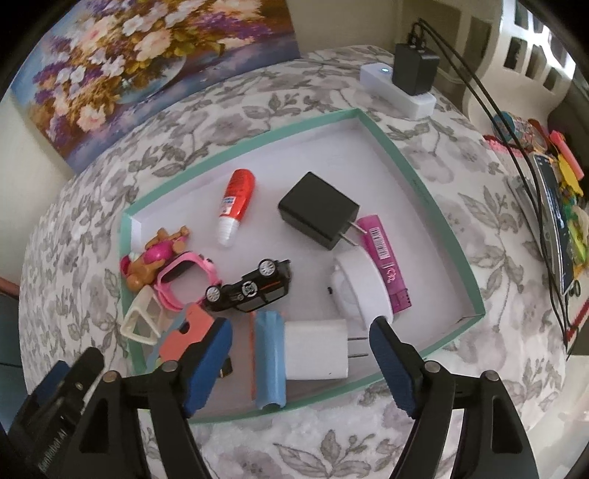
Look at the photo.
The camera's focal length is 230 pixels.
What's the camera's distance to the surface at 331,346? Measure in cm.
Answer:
13.7 centimeters
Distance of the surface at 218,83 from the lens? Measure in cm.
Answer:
30.8 centimeters
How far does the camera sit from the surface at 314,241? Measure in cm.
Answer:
18.7 centimeters
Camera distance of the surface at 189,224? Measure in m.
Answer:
0.212 meters
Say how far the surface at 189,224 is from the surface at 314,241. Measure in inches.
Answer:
5.1 inches
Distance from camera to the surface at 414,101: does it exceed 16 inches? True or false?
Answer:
false
